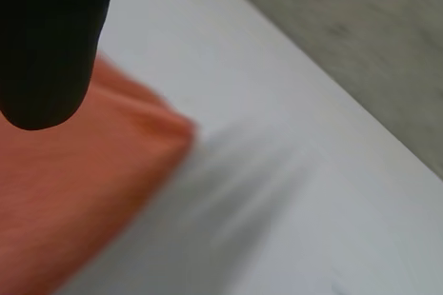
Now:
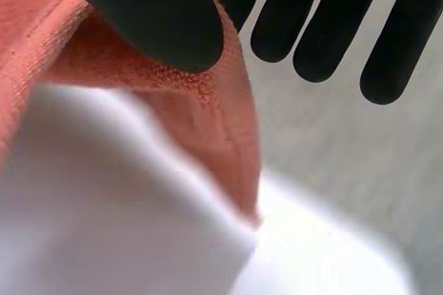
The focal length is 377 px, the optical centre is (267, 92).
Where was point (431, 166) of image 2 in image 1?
out of view
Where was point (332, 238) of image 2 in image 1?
out of view
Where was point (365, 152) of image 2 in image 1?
out of view
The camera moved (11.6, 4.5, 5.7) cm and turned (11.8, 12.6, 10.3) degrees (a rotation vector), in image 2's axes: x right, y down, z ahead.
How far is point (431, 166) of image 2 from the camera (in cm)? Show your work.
Match in image 1: out of view, so can't triangulate
Depth ≈ 54.4 cm
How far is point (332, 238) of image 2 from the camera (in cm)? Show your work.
Match in image 1: out of view, so can't triangulate
Depth ≈ 54.3 cm
